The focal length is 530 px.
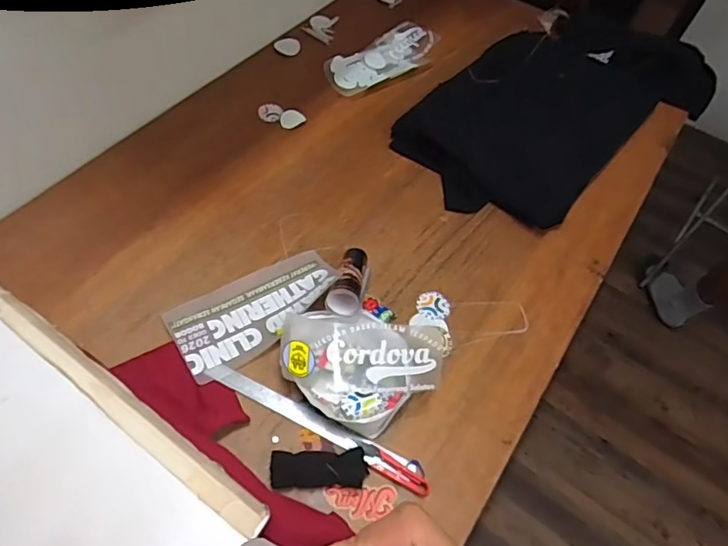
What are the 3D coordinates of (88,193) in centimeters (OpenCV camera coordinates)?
(-51.8, -15.0, 95.4)

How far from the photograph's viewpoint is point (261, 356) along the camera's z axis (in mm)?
802

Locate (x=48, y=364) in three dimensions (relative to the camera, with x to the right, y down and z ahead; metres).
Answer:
(-0.358, 0.104, 0.572)

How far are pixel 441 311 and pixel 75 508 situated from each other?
0.589 meters

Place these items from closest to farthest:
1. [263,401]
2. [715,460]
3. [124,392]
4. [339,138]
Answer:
[124,392], [263,401], [339,138], [715,460]

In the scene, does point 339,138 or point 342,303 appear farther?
point 339,138

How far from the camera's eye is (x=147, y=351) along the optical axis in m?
0.775

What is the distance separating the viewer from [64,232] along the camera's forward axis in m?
0.894

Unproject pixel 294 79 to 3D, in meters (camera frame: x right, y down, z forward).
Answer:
(-0.162, -0.446, 1.204)

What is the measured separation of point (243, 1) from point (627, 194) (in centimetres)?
94.7

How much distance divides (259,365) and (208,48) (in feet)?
2.668

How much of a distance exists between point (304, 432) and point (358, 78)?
2.735ft

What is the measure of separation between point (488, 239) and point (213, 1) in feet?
2.697

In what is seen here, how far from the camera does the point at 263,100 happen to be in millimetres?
1155

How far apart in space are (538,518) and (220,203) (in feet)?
4.127

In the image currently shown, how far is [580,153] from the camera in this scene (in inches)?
59.04

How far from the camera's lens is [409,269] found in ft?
3.078

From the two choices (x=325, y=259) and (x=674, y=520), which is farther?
(x=674, y=520)

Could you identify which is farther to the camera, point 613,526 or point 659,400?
point 659,400

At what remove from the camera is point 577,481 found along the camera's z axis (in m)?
1.559

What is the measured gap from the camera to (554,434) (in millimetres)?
1607

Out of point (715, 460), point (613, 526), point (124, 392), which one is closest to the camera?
point (124, 392)

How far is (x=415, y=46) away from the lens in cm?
132.0
